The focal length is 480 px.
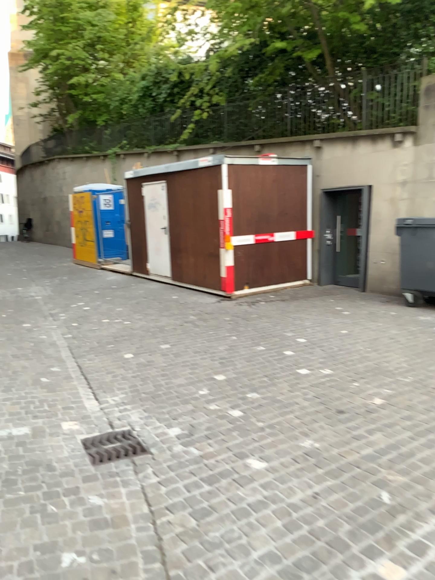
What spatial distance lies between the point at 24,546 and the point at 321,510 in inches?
56.8

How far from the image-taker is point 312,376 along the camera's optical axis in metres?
4.48

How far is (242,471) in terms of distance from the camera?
9.46ft

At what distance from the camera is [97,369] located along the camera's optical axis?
486 cm

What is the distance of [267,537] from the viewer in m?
2.29

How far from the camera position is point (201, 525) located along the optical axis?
238 centimetres

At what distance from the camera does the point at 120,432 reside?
3.51 metres

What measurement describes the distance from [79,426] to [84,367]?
136 cm

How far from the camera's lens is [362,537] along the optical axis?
225cm

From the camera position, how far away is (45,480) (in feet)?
9.18

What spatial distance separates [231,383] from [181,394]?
19.2 inches

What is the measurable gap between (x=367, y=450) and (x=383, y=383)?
4.25 feet

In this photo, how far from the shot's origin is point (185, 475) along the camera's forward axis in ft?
9.38

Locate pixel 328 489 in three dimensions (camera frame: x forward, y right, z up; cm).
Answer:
(264, 60, -110)

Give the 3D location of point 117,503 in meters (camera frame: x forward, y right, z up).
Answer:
(2.58, -0.54, -1.15)

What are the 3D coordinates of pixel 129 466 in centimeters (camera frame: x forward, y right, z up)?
(299, -55, -111)
